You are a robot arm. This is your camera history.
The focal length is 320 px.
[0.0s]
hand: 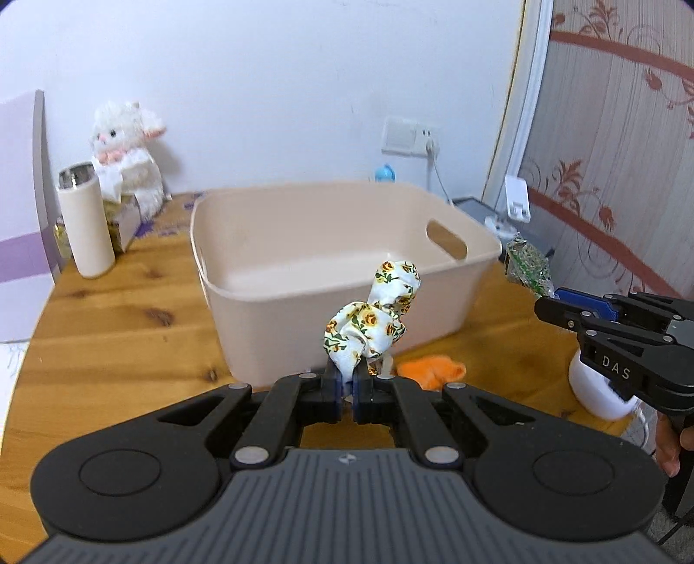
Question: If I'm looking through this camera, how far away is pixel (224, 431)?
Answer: 0.072 metres.

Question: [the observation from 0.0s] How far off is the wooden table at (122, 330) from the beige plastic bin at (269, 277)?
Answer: 0.196 metres.

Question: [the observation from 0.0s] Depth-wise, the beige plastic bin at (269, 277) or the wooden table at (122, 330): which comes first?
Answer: The wooden table.

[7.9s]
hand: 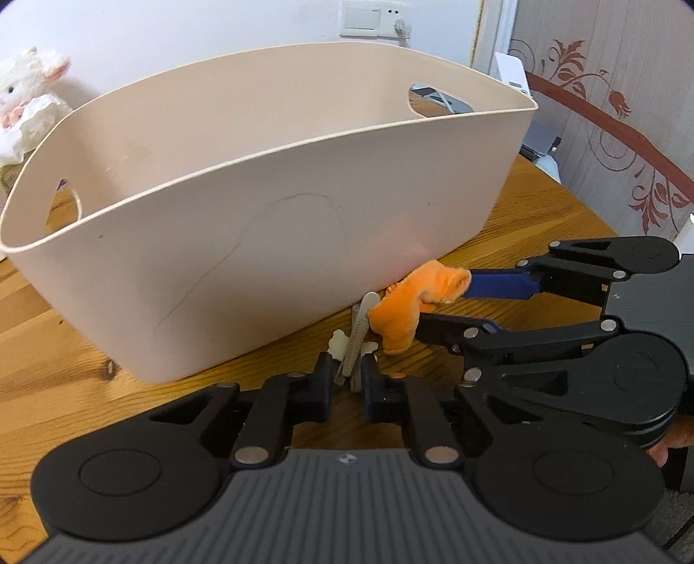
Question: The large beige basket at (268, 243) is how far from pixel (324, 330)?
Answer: 0.085 metres.

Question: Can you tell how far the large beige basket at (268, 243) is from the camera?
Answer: 0.108 metres.

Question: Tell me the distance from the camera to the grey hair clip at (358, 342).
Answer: 0.164 metres.

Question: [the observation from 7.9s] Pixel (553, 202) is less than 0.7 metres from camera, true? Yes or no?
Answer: Yes.

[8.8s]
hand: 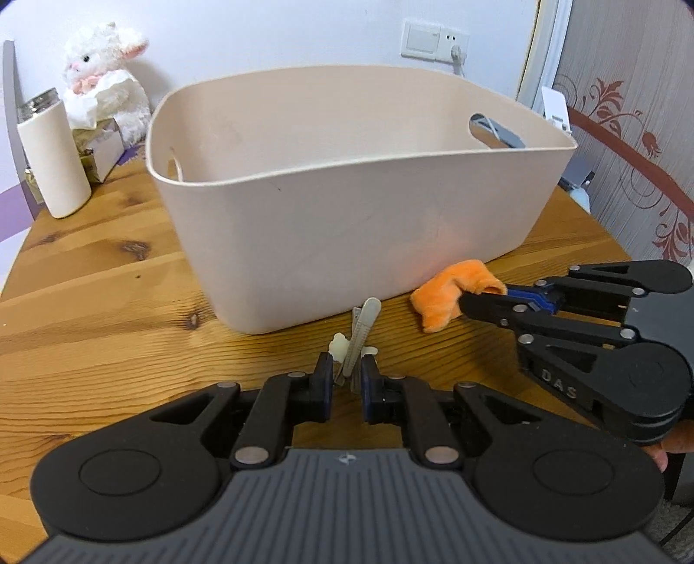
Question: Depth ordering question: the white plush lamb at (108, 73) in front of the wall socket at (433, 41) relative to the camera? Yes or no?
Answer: Yes.

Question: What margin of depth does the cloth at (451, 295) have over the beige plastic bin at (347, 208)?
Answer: 0.061 metres.

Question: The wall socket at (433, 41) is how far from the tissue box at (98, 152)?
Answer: 0.662 metres.

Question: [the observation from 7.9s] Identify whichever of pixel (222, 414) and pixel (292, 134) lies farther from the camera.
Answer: Pixel (292, 134).

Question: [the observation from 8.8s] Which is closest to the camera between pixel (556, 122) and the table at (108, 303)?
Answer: The table at (108, 303).

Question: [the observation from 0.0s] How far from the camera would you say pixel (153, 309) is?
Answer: 0.329 metres.

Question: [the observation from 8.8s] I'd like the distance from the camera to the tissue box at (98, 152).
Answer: 0.295 metres.

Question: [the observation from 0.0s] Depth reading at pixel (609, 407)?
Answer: 0.257 metres.

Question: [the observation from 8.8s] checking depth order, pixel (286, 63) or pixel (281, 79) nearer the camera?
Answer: Pixel (281, 79).

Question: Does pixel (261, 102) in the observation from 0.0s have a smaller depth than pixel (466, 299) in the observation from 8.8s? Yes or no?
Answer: No.

